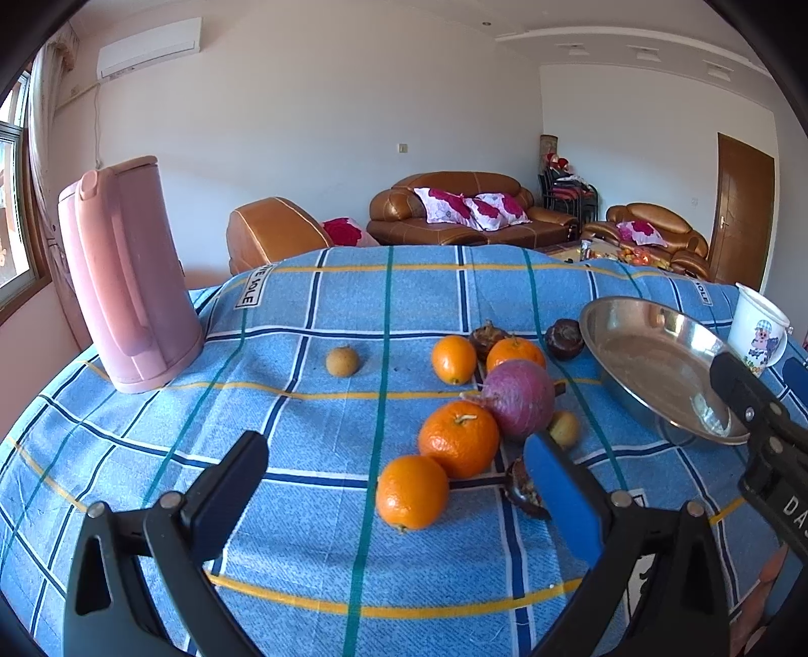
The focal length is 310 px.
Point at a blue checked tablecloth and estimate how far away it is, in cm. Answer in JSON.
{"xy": [303, 506], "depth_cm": 15.7}
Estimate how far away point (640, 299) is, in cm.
28.4
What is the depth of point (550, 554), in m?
0.117
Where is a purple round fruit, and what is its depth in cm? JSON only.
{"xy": [520, 398], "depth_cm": 16.9}
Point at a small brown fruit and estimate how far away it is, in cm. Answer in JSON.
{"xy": [342, 360], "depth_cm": 25.3}
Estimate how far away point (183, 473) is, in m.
0.168
